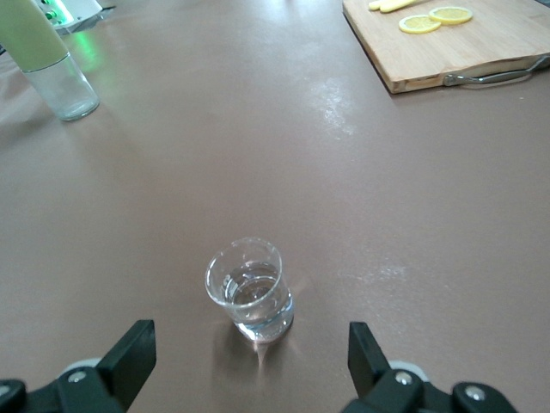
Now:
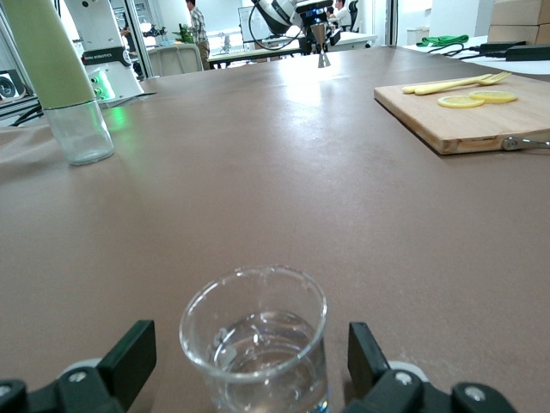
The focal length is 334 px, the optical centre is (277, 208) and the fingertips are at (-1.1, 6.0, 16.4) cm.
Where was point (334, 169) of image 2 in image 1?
[302, 114]
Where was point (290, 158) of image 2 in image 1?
[264, 103]
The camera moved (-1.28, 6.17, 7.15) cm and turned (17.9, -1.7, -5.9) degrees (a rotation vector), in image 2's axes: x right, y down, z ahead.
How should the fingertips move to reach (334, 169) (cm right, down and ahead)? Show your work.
Match in image 1: (302, 114)
Lens distortion: small
Without the rotation = (302, 114) rotated by (-17.9, 1.7, 5.9) degrees = (315, 224)
Parallax in y = 224 − 169 = 55 px
Pixels from centre = 224 − 208 = 16 px
Depth = (focal length × move down − pixels from centre × move ahead) / parallax = (334 × 6.17 − 16 × 7.15) / 55 = (2060.78 − 114.4) / 55 = 1946.38 / 55 = 35.4 cm
Right of the camera = (x − centre x) × depth / focal length = (334 − 277) × 35.4 / 334 = 6.0 cm
Down from the camera = (y − centre y) × depth / focal length = (169 − 208) × 35.4 / 334 = -4.1 cm
From the fingertips = (right, down, depth) − fingertips = (6.0, -4.1, 35.4) − (-1.1, 6.0, 16.4) = (7.1, -10.1, 19.0) cm
Between the fingers? no
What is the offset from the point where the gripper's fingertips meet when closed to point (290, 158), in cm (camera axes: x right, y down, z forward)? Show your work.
Match in image 1: (264, 103)
Lens distortion: small
Without the rotation = (264, 103) rotated by (-17.9, 1.7, 5.9) degrees = (279, 210)
Parallax in y = 210 − 158 = 52 px
Pixels from centre = 210 − 208 = 2 px
Depth = (focal length × move down − pixels from centre × move ahead) / parallax = (334 × 6.17 − 2 × 7.15) / 52 = (2060.78 − 14.3) / 52 = 2046.48 / 52 = 39.4 cm
Right of the camera = (x − centre x) × depth / focal length = (290 − 277) × 39.4 / 334 = 1.5 cm
Down from the camera = (y − centre y) × depth / focal length = (158 − 208) × 39.4 / 334 = -5.9 cm
From the fingertips = (right, down, depth) − fingertips = (1.5, -5.9, 39.4) − (-1.1, 6.0, 16.4) = (2.6, -11.9, 23.0) cm
Between the fingers? no
